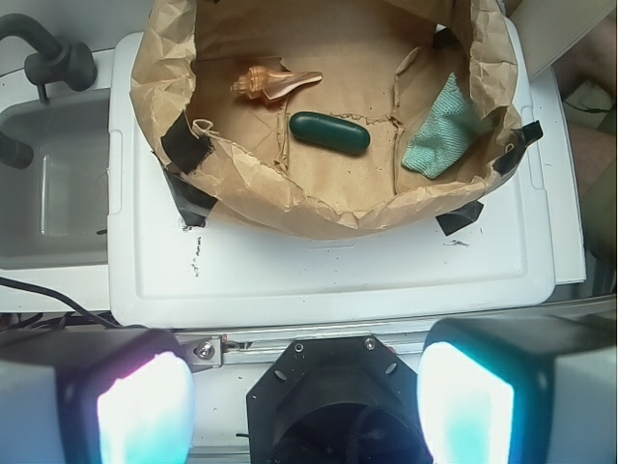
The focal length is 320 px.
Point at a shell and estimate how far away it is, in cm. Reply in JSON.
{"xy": [273, 85], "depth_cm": 28.4}
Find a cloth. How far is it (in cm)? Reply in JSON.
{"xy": [442, 136], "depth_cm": 25.5}
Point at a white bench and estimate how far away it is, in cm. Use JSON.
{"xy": [338, 270], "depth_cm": 28.8}
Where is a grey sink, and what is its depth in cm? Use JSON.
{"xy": [47, 193], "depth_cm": 35.6}
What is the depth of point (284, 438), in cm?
21.1
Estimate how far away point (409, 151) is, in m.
0.284
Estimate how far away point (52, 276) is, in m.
0.310
